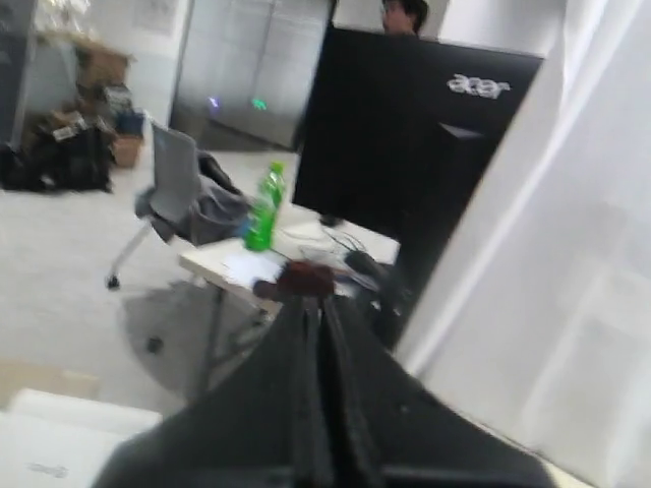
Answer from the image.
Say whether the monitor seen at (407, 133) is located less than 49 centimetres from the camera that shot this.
no
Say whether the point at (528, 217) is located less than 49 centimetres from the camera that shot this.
no
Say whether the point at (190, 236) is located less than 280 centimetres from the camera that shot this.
yes
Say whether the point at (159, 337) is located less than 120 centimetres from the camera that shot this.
no
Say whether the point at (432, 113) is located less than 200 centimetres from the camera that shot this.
yes
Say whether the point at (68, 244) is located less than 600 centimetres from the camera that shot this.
yes
